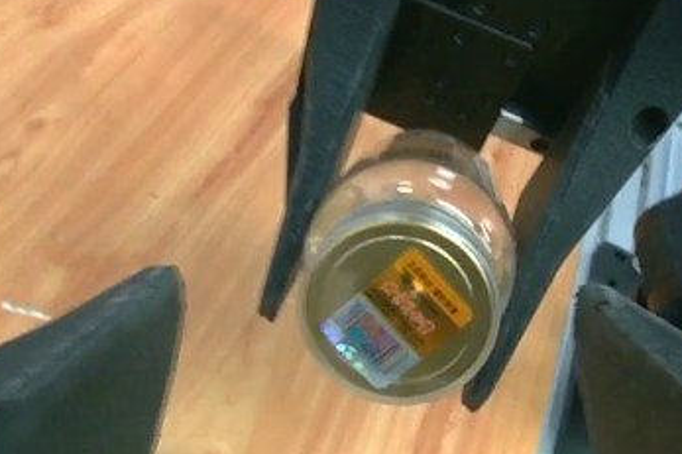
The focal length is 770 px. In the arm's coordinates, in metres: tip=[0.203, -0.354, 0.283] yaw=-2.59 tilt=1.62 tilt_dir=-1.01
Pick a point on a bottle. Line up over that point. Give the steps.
Bottle: at (407, 283)
Where the gripper would land: (373, 293)
Gap right in the picture ≈ 0.005 m
Gap up in the picture ≈ 0.000 m
Picture right, in the arm's axes = (cos(yaw), sin(yaw)) = (cos(-2.59), sin(-2.59)) = (-0.852, -0.524)
Picture up, in the arm's axes = (-sin(yaw), cos(yaw)) = (0.524, -0.852)
Move = gap right × picture right + gap up × picture up = 0.005 × (-0.852, -0.524) + 0.000 × (0.524, -0.852) = (-0.004, -0.003) m
New position = tip + move = (0.203, -0.354) + (-0.004, -0.003) = (0.199, -0.357) m
Length of the move = √((-0.004)² + (-0.003)²) = 0.005 m
Lined up to begin with (within 0.02 m)? 0.005 < 0.02, so yes
